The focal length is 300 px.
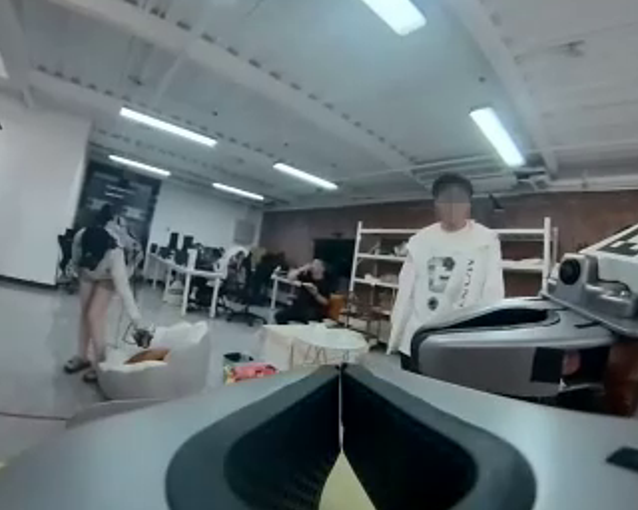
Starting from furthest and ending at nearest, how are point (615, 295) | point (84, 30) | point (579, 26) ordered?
point (84, 30) > point (579, 26) > point (615, 295)

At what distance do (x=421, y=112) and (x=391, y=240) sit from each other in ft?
8.249

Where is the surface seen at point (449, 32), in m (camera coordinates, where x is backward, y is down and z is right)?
(-1.766, -1.648, 0.963)

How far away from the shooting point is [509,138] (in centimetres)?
238.9

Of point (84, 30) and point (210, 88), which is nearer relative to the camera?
point (84, 30)

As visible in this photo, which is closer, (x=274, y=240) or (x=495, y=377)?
(x=495, y=377)

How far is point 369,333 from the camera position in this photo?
15.989 ft

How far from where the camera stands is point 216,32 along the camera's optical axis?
2.188m

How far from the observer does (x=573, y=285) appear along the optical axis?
0.173 metres

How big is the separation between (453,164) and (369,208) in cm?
180.4

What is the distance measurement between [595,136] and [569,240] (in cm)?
142.4

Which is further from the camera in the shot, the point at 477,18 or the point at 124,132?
the point at 124,132

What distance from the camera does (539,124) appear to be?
2453mm

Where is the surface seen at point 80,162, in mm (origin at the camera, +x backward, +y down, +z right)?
(-4370, -1482, -4150)

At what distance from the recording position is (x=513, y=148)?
2.549 m

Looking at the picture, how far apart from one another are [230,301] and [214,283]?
1.725 ft

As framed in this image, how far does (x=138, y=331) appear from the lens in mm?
2100

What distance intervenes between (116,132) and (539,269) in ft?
23.064

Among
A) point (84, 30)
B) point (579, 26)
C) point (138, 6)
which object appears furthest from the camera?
point (84, 30)

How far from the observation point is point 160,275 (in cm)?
552.9

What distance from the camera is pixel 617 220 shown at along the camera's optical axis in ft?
9.317

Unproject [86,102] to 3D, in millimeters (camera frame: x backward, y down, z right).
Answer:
(-3379, -2035, -3320)

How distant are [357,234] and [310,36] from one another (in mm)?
3518
